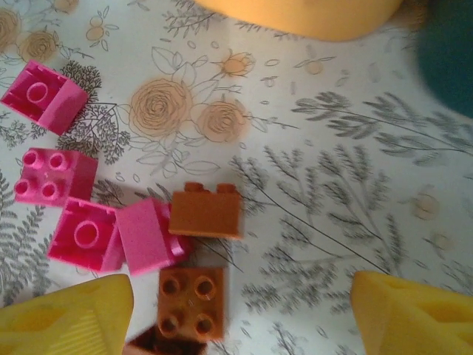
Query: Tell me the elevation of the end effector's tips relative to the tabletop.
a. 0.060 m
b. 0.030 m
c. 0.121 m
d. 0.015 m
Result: a
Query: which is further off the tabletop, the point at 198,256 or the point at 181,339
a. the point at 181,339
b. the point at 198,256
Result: a
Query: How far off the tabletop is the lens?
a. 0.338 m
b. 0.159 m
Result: b
